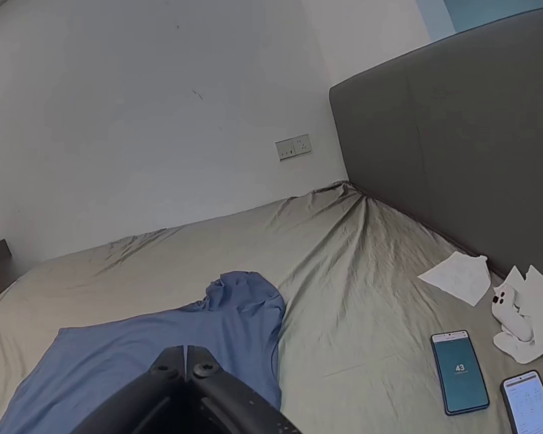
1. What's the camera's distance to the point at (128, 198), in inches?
Roughly 55.5 in from the viewpoint.
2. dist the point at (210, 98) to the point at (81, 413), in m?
Estimated: 1.374 m.
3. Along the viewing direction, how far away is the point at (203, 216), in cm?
Somewhere near 149.0 cm.
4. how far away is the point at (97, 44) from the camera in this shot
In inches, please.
Looks like 45.3 in.
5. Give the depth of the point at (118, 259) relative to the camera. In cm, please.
The depth is 118.2 cm.
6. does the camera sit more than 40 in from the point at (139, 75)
Yes
